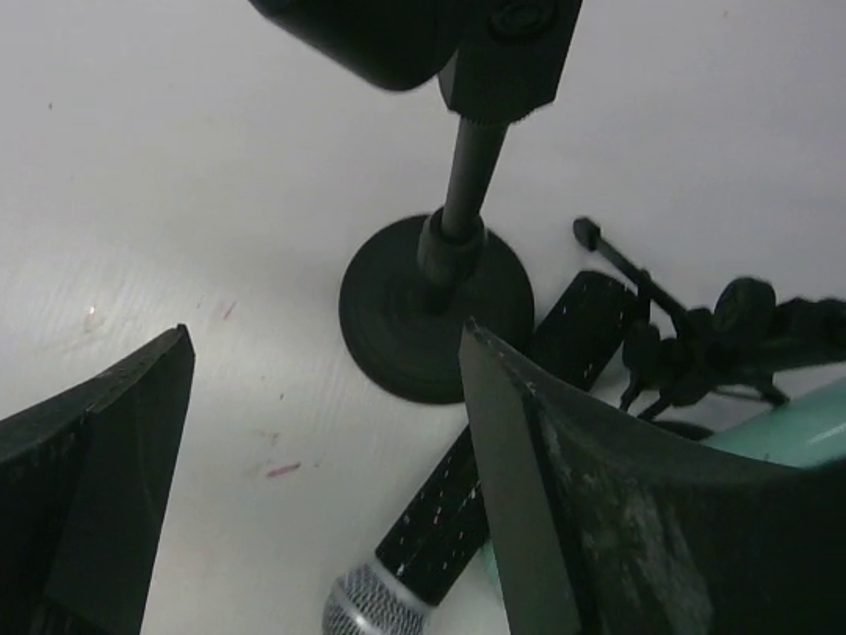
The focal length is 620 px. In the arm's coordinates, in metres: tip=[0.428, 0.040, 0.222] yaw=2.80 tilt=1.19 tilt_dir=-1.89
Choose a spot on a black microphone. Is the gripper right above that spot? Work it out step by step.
Black microphone: at (386, 596)
Spot straight below the gripper: (362, 411)
Error right in the picture ≈ 0.011 m
Error up in the picture ≈ -0.085 m
Picture right, in the arm's axes = (cos(yaw), sin(yaw)) = (cos(2.80), sin(2.80)) = (-0.942, 0.335)
Picture up, in the arm's axes = (-sin(yaw), cos(yaw)) = (-0.335, -0.942)
Move = error right × picture right + error up × picture up = 0.011 × (-0.942, 0.335) + (-0.085) × (-0.335, -0.942) = (0.018, 0.084) m
New position = tip + move = (0.428, 0.040) + (0.018, 0.084) = (0.446, 0.124) m
Length of the move = √(0.018² + 0.084²) = 0.086 m
Lined up (within 0.02 m)? 0.086 ≥ 0.02, so no
